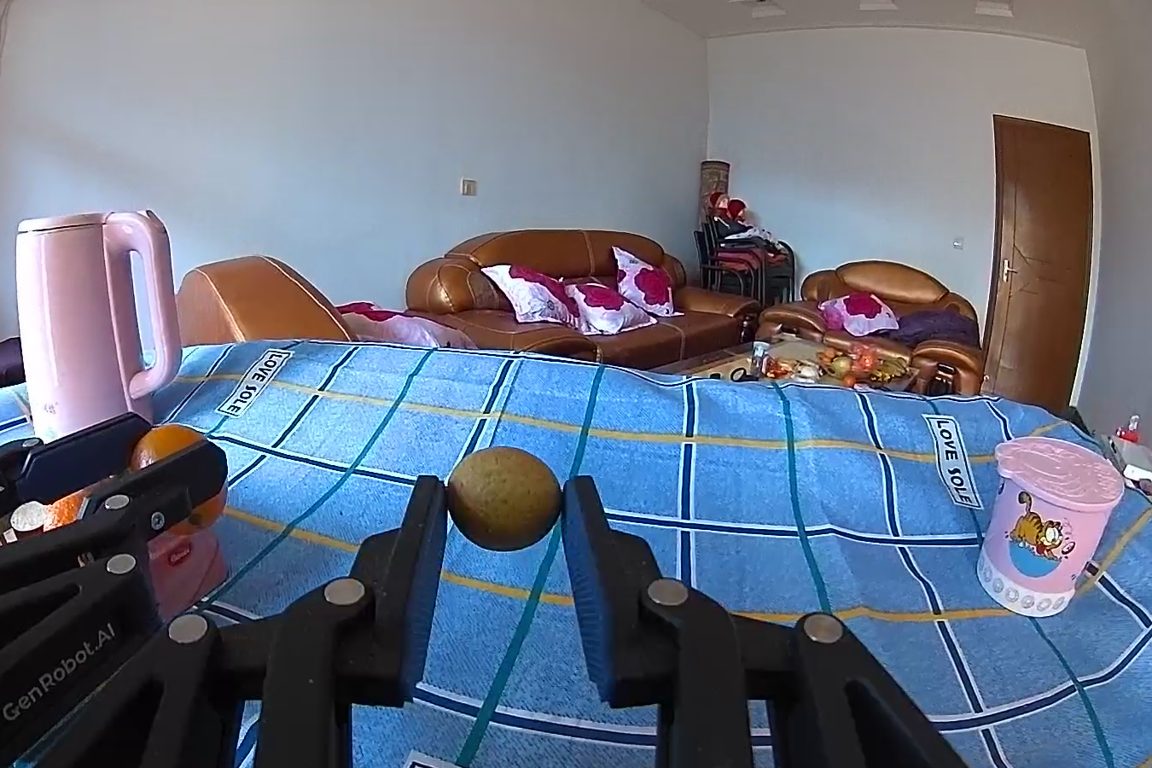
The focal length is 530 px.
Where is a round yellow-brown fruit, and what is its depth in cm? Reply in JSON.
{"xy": [500, 493], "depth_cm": 11.4}
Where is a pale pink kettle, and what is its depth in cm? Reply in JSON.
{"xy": [73, 274], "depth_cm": 33.8}
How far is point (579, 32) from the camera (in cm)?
306.2
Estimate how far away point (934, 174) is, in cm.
266.0
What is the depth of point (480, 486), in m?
0.116
